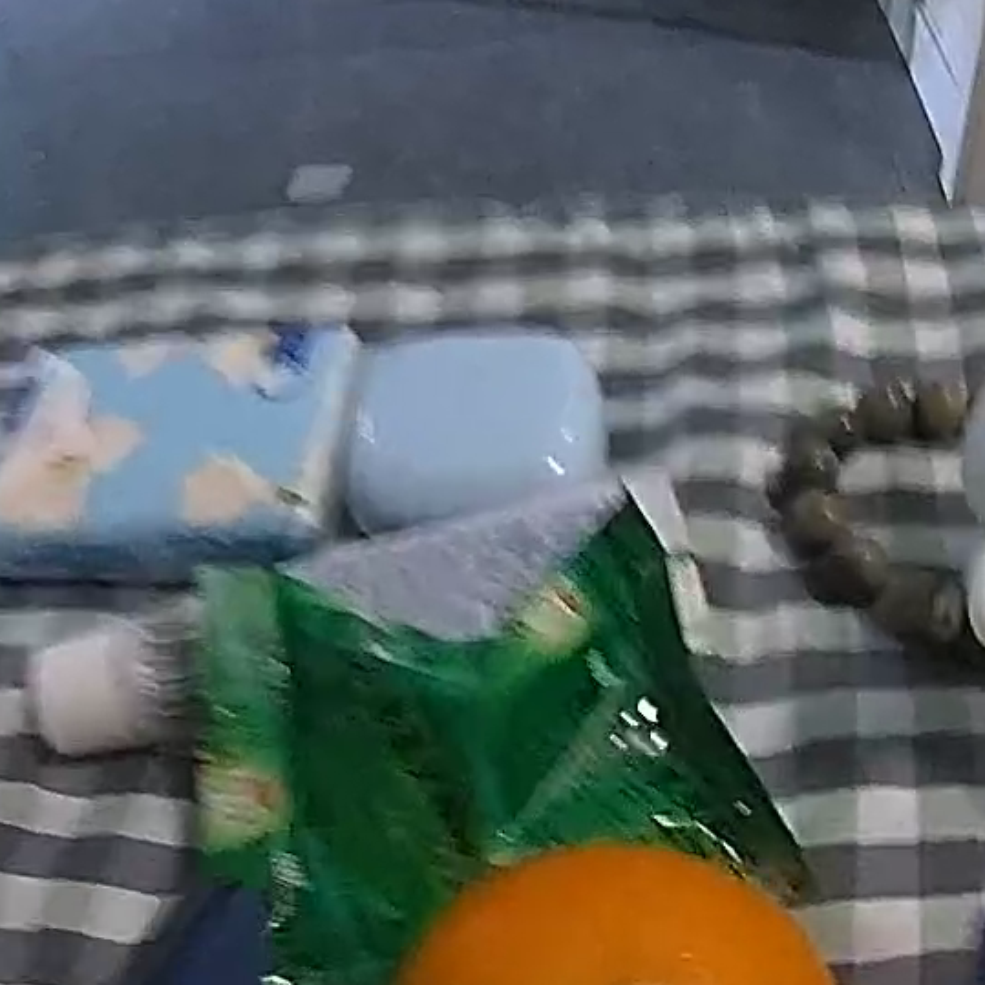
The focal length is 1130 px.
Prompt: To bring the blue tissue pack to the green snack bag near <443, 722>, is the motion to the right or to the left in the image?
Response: right

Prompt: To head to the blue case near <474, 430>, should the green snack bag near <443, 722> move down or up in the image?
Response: up

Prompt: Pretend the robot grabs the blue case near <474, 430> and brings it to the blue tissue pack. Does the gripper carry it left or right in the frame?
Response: left

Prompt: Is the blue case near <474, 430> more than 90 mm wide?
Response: no

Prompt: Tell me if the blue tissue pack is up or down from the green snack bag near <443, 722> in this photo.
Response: up

